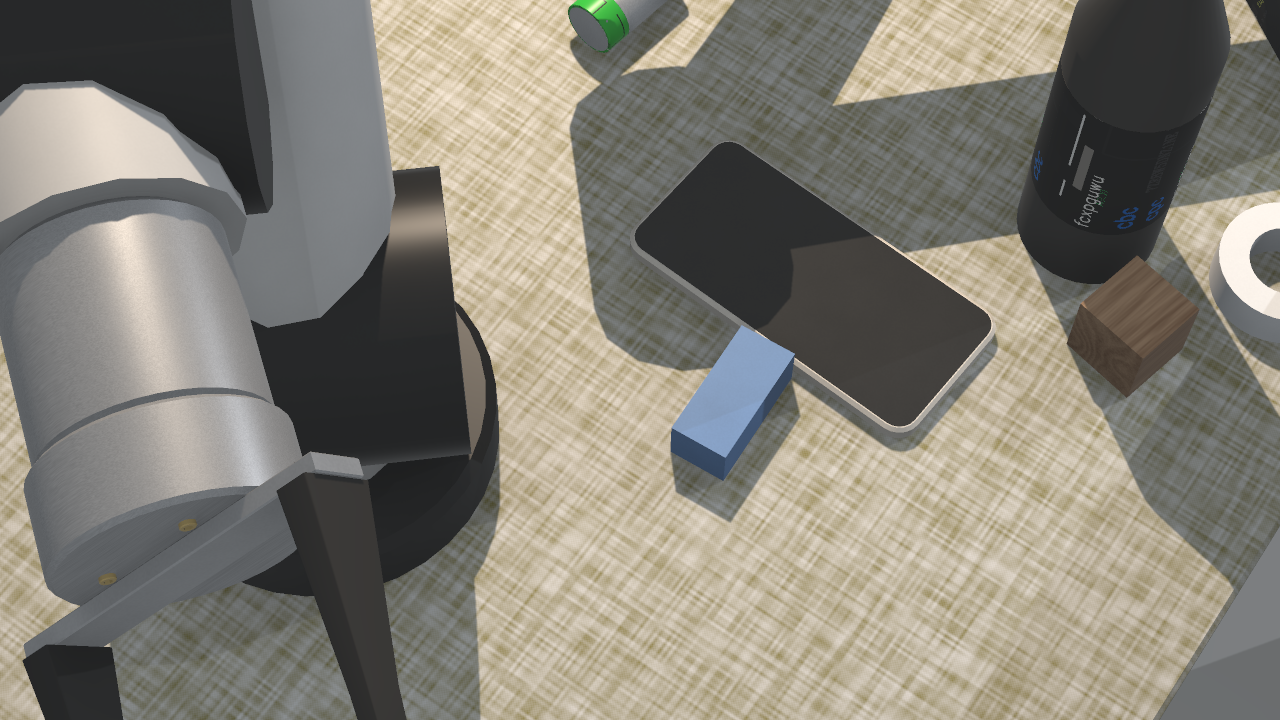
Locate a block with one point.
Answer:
[732,402]

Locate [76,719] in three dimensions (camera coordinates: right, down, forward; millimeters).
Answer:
(-157, 100, 667)

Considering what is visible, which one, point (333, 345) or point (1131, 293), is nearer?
point (333, 345)

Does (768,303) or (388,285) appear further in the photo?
(768,303)

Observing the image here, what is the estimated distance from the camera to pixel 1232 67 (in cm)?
106.4

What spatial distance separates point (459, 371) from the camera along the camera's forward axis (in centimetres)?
84.7

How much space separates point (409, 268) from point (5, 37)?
0.205m

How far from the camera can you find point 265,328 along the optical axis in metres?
0.837

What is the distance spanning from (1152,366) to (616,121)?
0.833 feet

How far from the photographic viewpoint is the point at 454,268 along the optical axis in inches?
39.81

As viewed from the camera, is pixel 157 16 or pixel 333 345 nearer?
pixel 157 16

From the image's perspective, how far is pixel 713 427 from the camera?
37.51 inches

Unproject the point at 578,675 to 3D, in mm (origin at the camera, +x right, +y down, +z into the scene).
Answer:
(-24, 122, 926)

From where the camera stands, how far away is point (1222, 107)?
3.458 feet

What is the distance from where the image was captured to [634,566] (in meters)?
0.947

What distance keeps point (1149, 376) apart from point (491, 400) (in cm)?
27.2

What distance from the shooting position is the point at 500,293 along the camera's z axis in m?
1.006

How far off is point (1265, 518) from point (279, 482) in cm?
48.0
